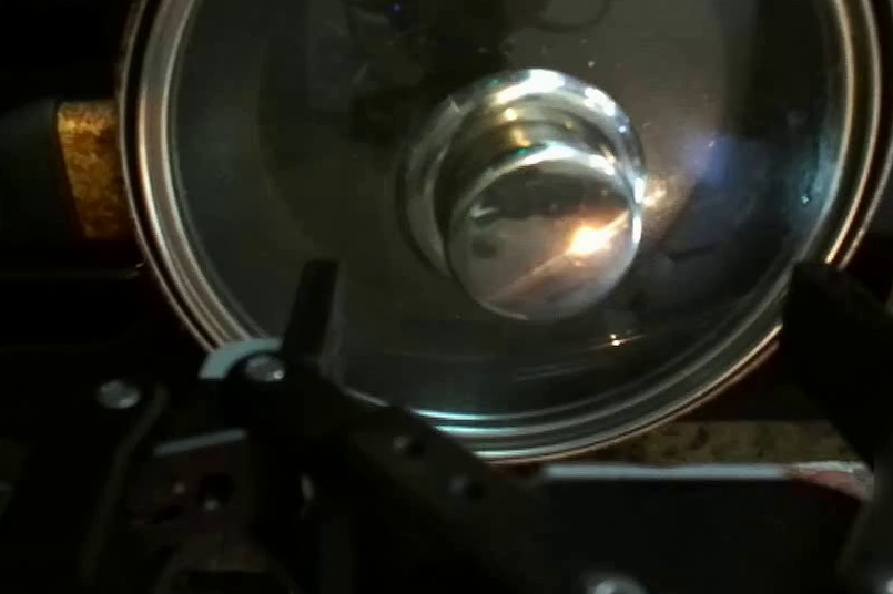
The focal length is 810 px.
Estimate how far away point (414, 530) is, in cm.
8.1
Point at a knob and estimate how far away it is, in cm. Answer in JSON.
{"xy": [521, 170], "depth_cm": 18.3}
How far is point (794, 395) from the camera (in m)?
0.38
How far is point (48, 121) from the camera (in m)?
0.21
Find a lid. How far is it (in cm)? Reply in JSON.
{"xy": [374, 129], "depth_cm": 21.7}
